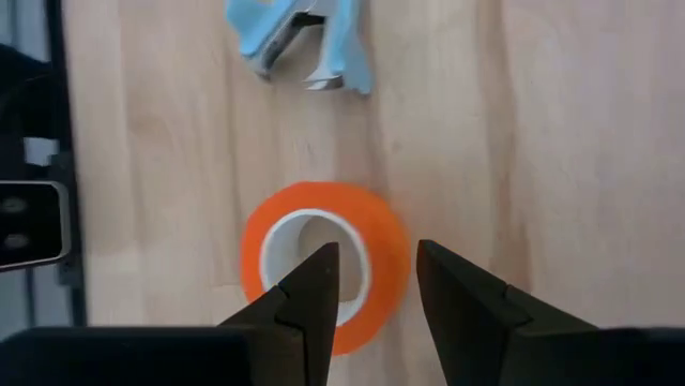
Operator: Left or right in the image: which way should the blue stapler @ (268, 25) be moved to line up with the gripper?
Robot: right
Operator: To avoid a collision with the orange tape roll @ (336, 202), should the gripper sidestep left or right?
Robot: right
